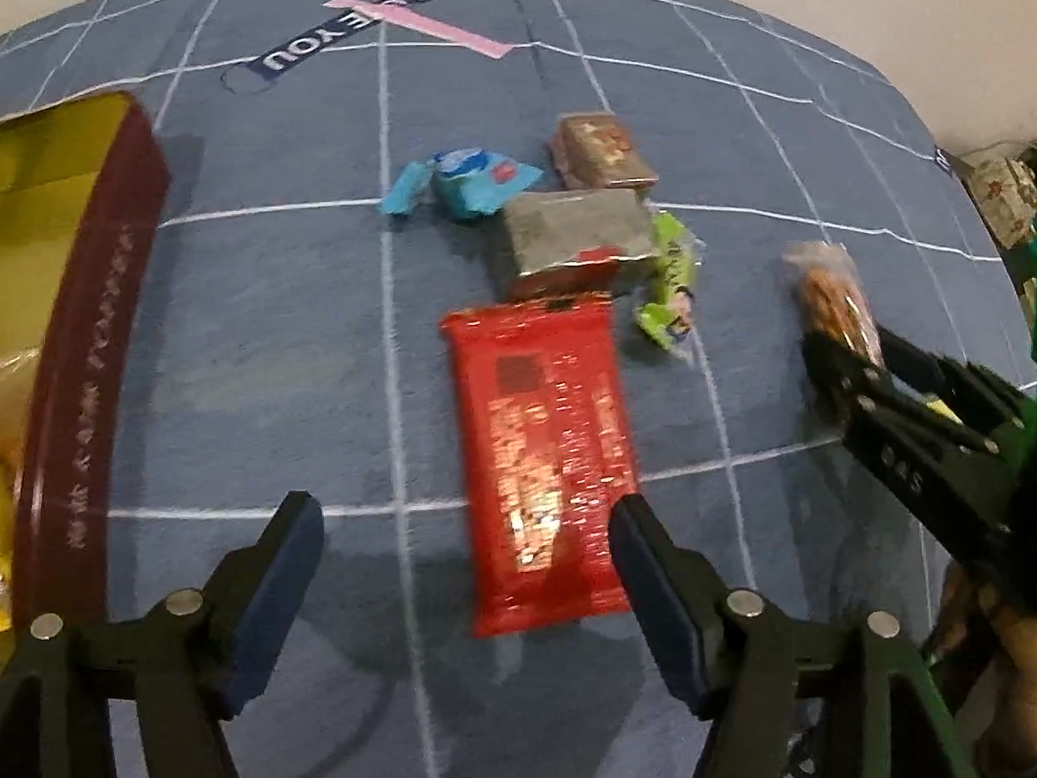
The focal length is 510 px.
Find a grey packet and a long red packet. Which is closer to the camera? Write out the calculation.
Grey packet: at (574, 229), depth ≈ 17.9 cm
Long red packet: at (541, 459), depth ≈ 15.7 cm
Comparison: 15.7 < 17.9
Closer to the camera: long red packet
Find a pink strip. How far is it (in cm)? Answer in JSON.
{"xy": [422, 20], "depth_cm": 27.3}
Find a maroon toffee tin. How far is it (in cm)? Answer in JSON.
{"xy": [88, 368], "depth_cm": 13.9}
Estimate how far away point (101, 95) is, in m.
0.160
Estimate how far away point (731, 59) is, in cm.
30.9
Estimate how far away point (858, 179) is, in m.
0.275
